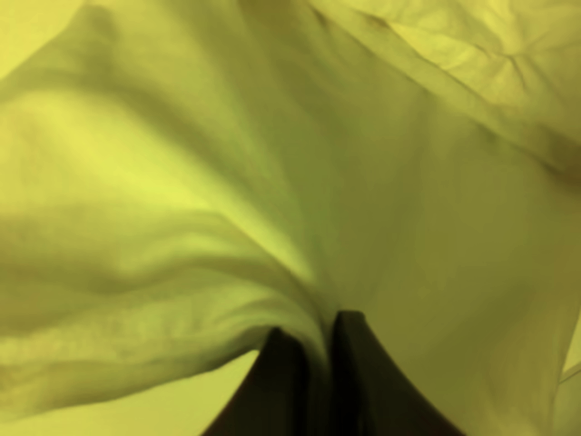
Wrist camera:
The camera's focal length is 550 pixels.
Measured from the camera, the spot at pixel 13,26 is 28.9 centimetres away.
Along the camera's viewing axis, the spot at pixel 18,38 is 29.0 centimetres out.
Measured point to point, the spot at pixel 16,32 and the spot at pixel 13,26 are 0.3 centimetres apart.
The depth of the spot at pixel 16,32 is 28.9 centimetres.
